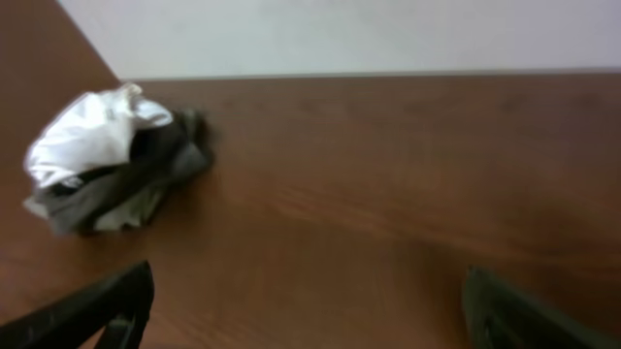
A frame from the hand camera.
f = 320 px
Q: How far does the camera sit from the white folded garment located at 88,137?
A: The white folded garment located at 88,137 has a depth from the camera of 18.3 inches.
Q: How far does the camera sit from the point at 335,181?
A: The point at 335,181 has a depth from the camera of 17.4 inches.
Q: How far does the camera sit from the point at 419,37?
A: The point at 419,37 has a depth from the camera of 20.8 inches.
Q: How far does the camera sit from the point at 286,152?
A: The point at 286,152 has a depth from the camera of 20.3 inches.
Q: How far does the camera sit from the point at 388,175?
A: The point at 388,175 has a depth from the camera of 16.7 inches.
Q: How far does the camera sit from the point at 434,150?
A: The point at 434,150 has a depth from the camera of 17.0 inches.
